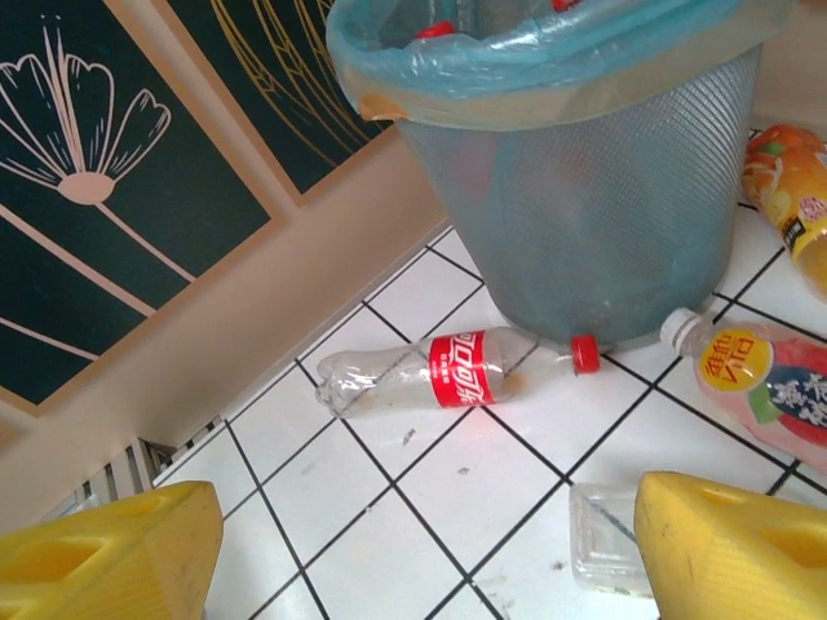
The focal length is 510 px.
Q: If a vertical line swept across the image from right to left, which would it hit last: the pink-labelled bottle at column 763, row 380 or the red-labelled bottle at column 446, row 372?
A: the red-labelled bottle
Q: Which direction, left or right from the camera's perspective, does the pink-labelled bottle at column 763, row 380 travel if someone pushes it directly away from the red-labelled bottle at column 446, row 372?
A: right
